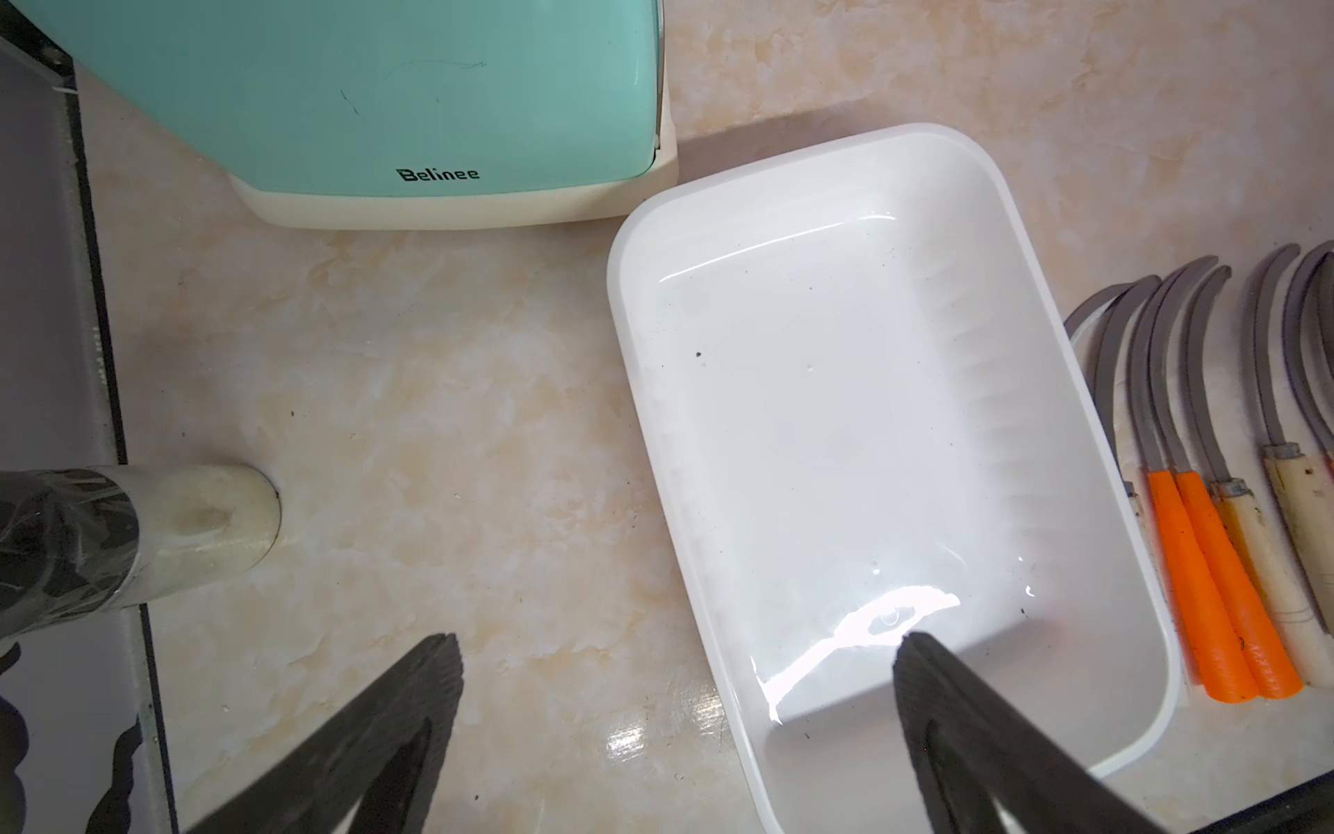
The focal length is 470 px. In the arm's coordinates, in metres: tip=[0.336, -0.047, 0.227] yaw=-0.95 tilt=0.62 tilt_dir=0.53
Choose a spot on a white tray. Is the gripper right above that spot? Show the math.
White tray: at (829, 396)
Going straight down, the gripper lands at: (650, 532)
Offset right in the image ≈ 0.125 m
Offset up in the image ≈ 0.085 m
Image right, in the arm's axes = (cos(yaw), sin(yaw)) = (cos(-0.95), sin(-0.95)) = (0.582, -0.813)
Image up, in the arm's axes = (-sin(yaw), cos(yaw)) = (0.813, 0.582)
Move = offset right × image right + offset up × image up = 0.125 × (0.582, -0.813) + 0.085 × (0.813, 0.582) = (0.142, -0.052) m
New position = tip + move = (0.336, -0.047) + (0.142, -0.052) = (0.478, -0.099) m
Length of the move = √(0.142² + (-0.052)²) = 0.151 m
Lined up (within 0.02 m)? 0.151 ≥ 0.02, so no
